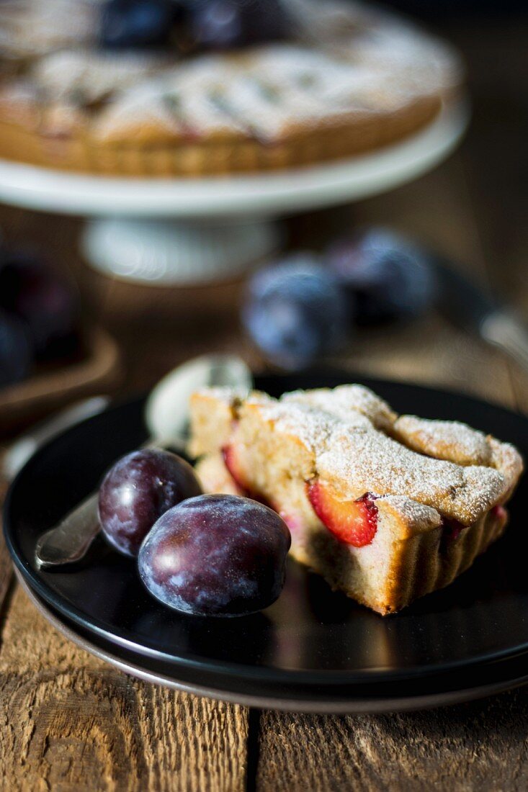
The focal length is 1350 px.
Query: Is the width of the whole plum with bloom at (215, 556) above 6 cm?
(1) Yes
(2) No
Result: 2
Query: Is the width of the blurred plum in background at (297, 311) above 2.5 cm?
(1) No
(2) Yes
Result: 2
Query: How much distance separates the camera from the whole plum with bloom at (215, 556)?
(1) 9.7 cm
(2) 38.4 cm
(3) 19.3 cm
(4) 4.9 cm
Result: 2
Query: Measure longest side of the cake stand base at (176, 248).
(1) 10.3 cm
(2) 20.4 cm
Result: 1
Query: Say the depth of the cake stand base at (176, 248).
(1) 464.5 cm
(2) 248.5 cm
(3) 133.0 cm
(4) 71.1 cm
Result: 4
